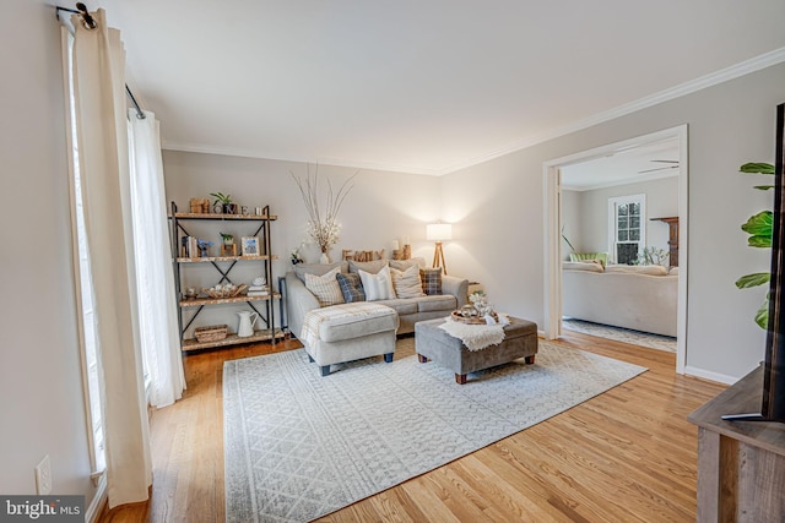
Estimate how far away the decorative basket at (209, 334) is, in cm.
391.2
